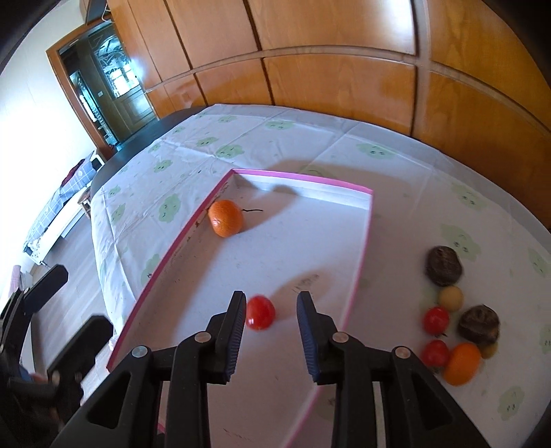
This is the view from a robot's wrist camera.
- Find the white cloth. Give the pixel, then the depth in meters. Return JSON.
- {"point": [282, 138], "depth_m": 0.357}
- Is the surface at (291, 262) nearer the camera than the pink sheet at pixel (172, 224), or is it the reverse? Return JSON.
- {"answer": null}
